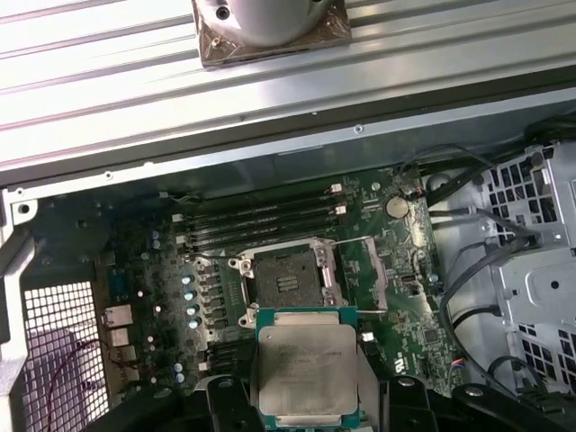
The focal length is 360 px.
Operator: Estimate depth: the point at (193, 76).
Robot: Roughly 0.378 meters.
Operator: Identify the one closer to the camera: the point at (486, 229) or the point at (54, 416).
Robot: It looks like the point at (54, 416) is nearer.
Operator: Say whether the point at (325, 371) is located less than 0.3 meters from the camera that shot this. (yes/no)
Robot: Yes.
Operator: what is distance between the point at (325, 371) and the point at (132, 384)
Robot: roughly 0.237 meters
